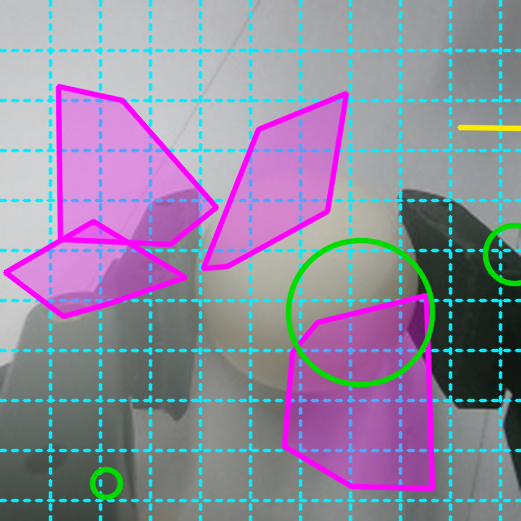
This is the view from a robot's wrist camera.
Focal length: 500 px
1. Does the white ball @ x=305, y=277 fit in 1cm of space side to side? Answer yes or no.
No.
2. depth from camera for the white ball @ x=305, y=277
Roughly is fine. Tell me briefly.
Approximately 7cm.
